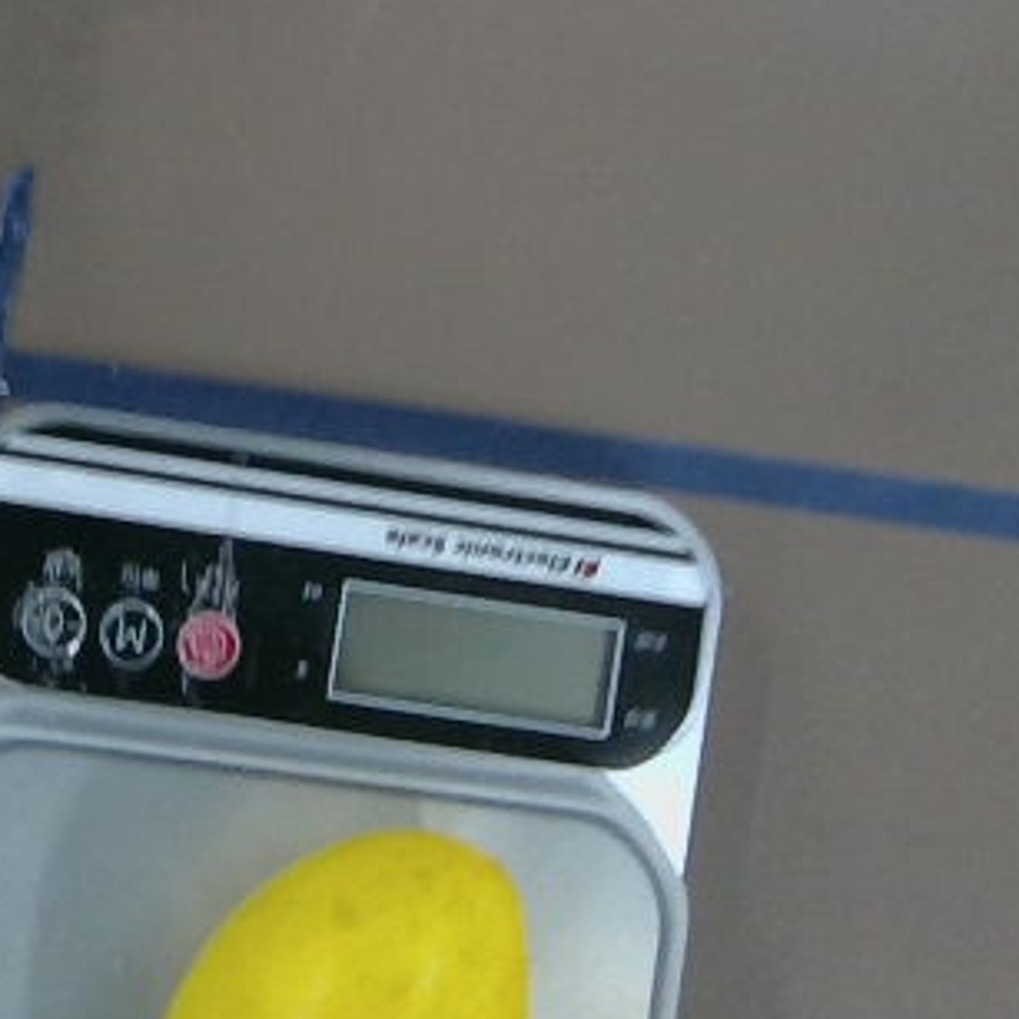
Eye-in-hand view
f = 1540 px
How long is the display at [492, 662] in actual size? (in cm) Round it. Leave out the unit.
5
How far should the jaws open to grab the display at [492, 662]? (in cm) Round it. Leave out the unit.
2
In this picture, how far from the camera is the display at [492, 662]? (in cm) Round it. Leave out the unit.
29
